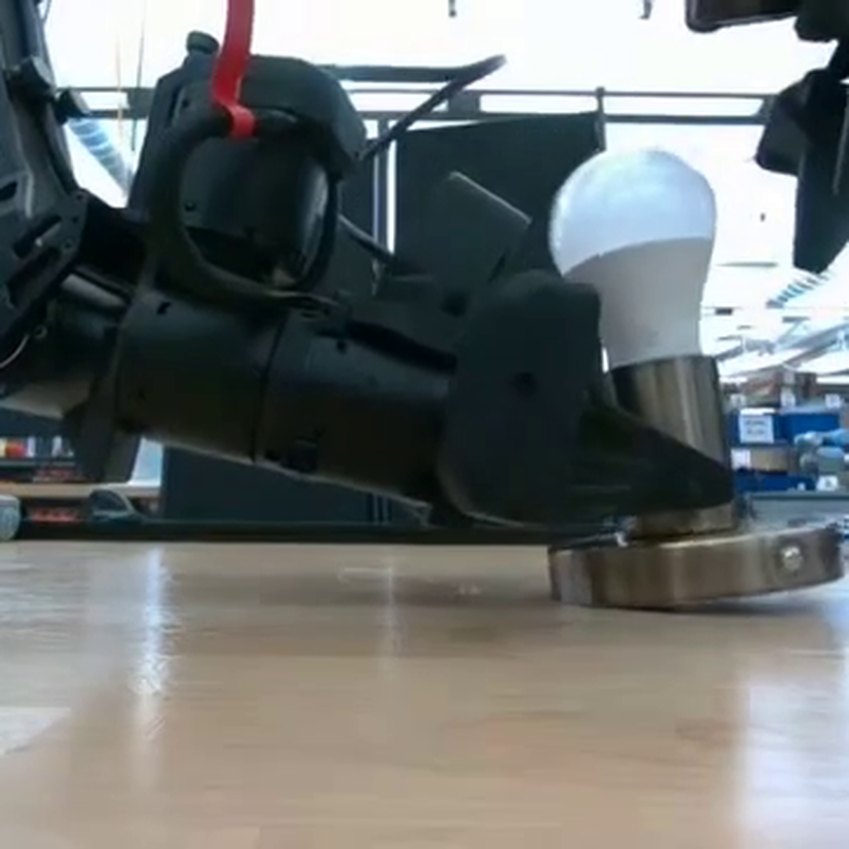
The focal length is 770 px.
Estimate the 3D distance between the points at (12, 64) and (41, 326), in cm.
11.7
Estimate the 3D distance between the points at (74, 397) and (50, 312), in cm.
4.2
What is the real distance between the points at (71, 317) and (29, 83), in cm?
10.9
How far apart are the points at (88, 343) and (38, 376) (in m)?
0.022
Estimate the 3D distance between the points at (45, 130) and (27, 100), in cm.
1.2
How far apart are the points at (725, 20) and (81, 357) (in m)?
0.288
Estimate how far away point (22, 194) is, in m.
0.269
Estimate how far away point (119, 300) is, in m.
0.303
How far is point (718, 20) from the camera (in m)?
0.314
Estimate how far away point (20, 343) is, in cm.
26.1
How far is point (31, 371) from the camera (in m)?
0.261
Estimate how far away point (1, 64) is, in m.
0.288
